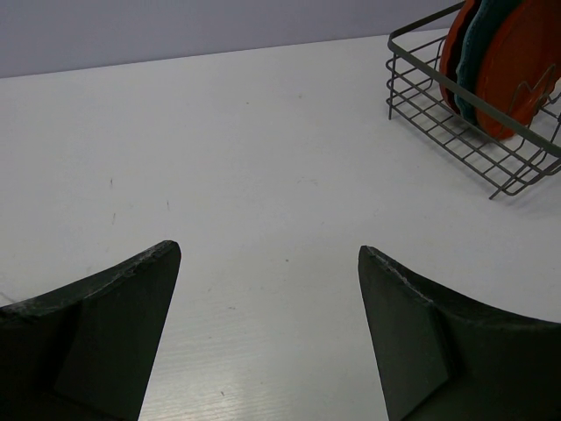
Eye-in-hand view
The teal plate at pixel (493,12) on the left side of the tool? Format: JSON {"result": false}
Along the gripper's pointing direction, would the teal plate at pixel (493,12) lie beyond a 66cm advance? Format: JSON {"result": false}
